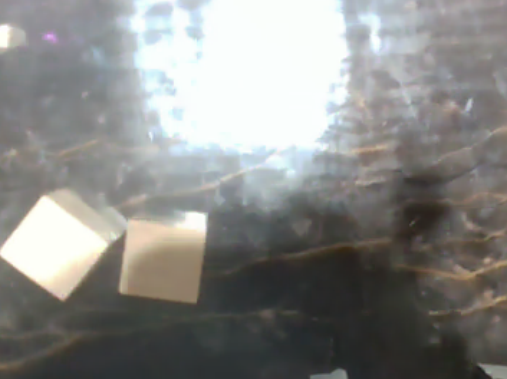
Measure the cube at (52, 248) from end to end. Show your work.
True span: about 3.6 cm
Endpoints: (30, 277), (88, 206)
Span in the image = sqrt((88 - 30)^2 + (277 - 206)^2) = 92 px
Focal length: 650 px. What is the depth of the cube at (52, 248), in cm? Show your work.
Depth = focal length * true span / span in the image = 650 * 3.6 / 92 = 25.4 cm
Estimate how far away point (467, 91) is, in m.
0.285
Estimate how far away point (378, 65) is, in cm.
27.9
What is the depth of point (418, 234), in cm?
29.3
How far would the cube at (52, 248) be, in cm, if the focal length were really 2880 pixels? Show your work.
Depth = focal length * true span / span in the image = 2880 * 3.6 / 92 = 112.7 cm
